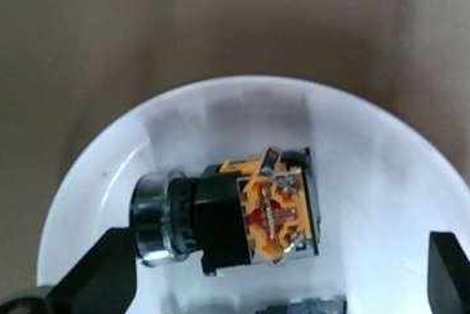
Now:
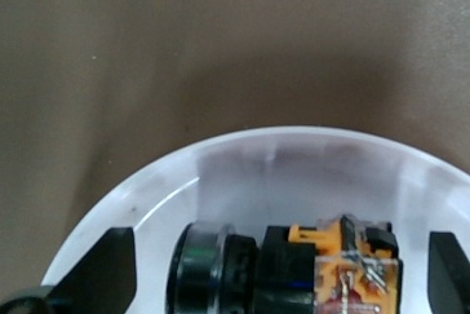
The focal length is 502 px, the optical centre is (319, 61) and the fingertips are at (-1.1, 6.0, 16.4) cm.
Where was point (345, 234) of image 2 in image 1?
[267, 161]
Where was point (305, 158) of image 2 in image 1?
[231, 106]
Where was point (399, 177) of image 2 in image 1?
[308, 109]
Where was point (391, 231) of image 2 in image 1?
[308, 154]
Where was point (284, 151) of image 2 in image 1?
[213, 103]
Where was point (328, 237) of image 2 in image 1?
[252, 164]
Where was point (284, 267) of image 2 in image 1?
[218, 192]
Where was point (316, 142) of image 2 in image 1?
[235, 90]
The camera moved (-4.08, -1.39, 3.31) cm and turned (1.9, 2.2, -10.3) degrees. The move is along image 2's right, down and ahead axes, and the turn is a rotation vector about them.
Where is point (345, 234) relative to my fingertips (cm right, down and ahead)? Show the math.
Same point in image 1: (267, 161)
Lens distortion: small
Without the rotation = (267, 161) rotated by (-1.9, -2.2, 10.3) degrees = (228, 166)
Shift in x = 228 − 345 = -117 px
Pixels from centre = 228 − 319 = -91 px
Depth = (focal length × move right − pixels from centre × move ahead) / shift = (502 × (-4.08) − (-91) × 3.31) / (-117) = (-2048.16 − (-301.21)) / (-117) = -1746.95 / (-117) = 14.9 cm
Right of the camera = (x − centre x) × depth / focal length = (345 − 319) × 14.9 / 502 = 0.8 cm
Down from the camera = (y − centre y) × depth / focal length = (234 − 61) × 14.9 / 502 = 5.1 cm
Offset = (right, down, depth) − fingertips = (0.8, 5.1, 14.9) − (-1.1, 6.0, 16.4) = (1.9, -0.9, -1.5) cm
Would closing now pinch that exact spot? yes
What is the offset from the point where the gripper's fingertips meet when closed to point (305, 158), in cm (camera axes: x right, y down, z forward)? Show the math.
Same point in image 1: (231, 106)
Lens distortion: small
Without the rotation = (231, 106) rotated by (-1.9, -2.2, 10.3) degrees = (203, 105)
Shift in x = 203 − 305 = -102 px
Pixels from centre = 203 − 319 = -116 px
Depth = (focal length × move right − pixels from centre × move ahead) / shift = (502 × (-4.08) − (-116) × 3.31) / (-102) = (-2048.16 − (-383.96)) / (-102) = -1664.2 / (-102) = 16.3 cm
Right of the camera = (x − centre x) × depth / focal length = (305 − 319) × 16.3 / 502 = -0.5 cm
Down from the camera = (y − centre y) × depth / focal length = (158 − 61) × 16.3 / 502 = 3.1 cm
Offset = (right, down, depth) − fingertips = (-0.5, 3.1, 16.3) − (-1.1, 6.0, 16.4) = (0.6, -2.9, -0.1) cm
Would closing now pinch that exact spot? no
